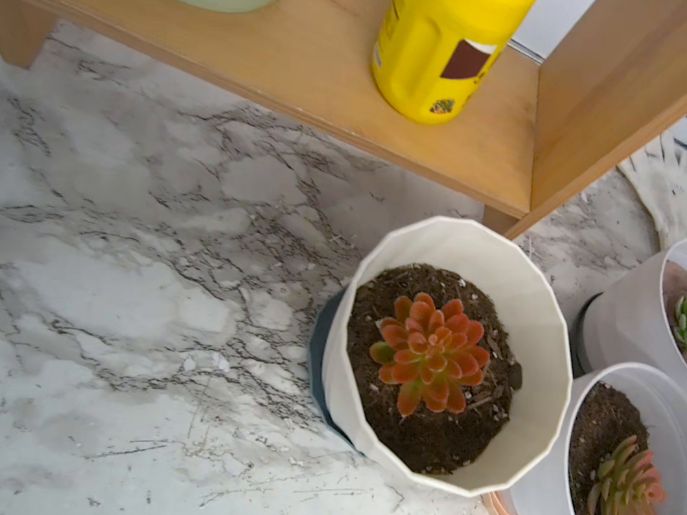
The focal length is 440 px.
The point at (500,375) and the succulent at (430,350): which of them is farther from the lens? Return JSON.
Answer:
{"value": "point at (500,375)"}
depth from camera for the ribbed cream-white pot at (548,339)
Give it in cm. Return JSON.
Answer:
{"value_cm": 24}
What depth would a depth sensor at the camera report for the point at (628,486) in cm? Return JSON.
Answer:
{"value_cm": 23}
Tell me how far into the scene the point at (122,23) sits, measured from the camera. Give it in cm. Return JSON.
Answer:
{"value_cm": 29}
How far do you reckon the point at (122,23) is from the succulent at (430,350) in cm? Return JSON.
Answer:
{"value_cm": 24}
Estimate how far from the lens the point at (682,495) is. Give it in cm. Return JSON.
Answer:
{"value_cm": 25}
